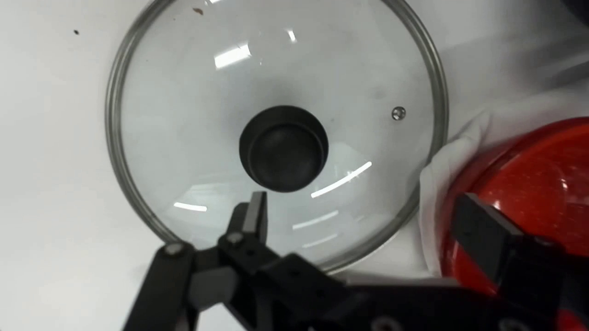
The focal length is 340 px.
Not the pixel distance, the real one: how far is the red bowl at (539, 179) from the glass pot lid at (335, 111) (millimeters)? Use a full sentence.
A straight line from the red bowl at (539, 179) to the glass pot lid at (335, 111) would be 158 mm long.
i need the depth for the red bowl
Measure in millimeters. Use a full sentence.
The red bowl sits 250 mm from the camera.
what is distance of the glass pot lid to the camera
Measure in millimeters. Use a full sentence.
The glass pot lid lies at roughly 254 mm from the camera.
